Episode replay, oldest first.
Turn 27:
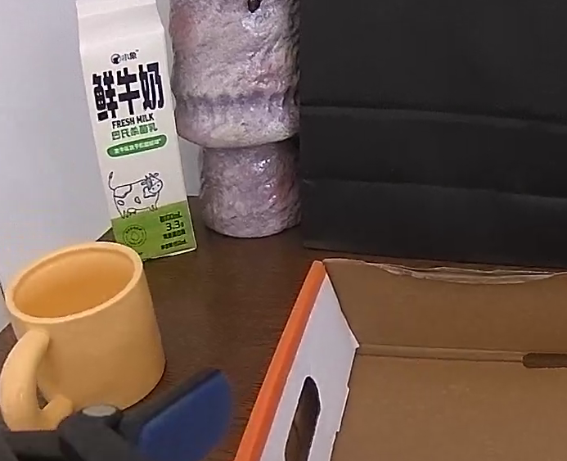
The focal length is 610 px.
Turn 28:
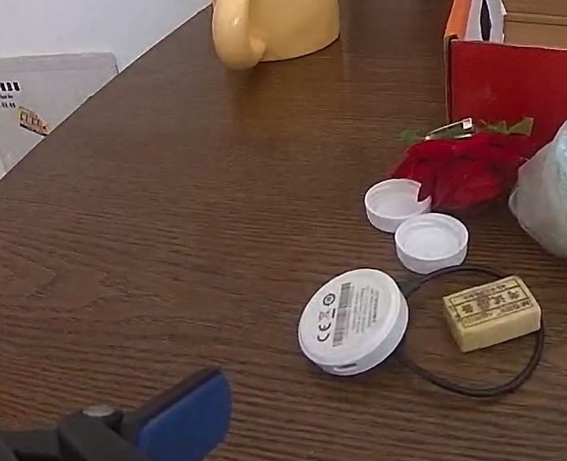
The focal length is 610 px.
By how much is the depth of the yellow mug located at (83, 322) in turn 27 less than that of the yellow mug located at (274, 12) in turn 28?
75 mm

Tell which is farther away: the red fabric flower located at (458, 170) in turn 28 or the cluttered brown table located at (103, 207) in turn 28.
the cluttered brown table

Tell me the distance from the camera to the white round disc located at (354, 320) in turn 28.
roughly 210 mm

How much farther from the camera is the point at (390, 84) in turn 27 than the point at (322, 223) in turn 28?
189 mm

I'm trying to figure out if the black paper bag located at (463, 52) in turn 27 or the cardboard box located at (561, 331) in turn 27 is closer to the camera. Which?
the cardboard box

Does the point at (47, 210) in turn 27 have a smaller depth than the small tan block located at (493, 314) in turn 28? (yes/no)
no

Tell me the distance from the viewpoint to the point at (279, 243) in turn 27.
roughly 558 mm

